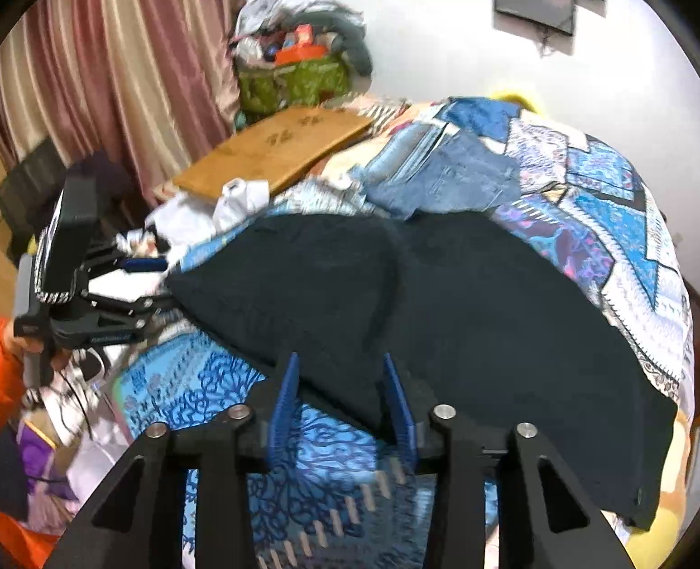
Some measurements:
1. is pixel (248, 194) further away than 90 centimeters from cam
No.
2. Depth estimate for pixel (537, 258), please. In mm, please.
It's roughly 223 millimeters from the lens.
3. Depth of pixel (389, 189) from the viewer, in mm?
454 millimeters, roughly.
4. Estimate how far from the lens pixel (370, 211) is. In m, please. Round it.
0.43 meters or so.
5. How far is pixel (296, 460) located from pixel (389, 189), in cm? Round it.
43 centimeters
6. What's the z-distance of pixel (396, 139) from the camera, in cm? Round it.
55 centimeters or so.
